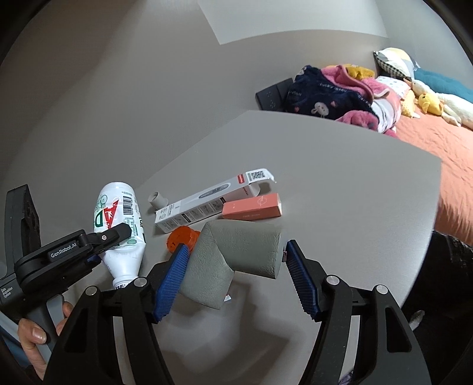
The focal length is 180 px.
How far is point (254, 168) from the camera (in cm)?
27.4
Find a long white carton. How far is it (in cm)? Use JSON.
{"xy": [213, 201], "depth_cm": 22.3}
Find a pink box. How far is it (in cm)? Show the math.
Position in the image: (251, 210)
Edges: (221, 213), (280, 204)
Size in the image = sqrt((280 - 221)^2 + (213 - 204)^2) = 60 px
Actual size ≈ 6.7 cm
Distance = focal length * actual size / size in the image = 180 * 6.7 / 60 = 20.1 cm
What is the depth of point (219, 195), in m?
0.220
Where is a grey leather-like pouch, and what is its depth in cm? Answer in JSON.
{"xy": [236, 255], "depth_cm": 10.4}
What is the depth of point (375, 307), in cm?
5.0
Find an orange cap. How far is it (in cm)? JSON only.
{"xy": [182, 237], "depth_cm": 18.4}
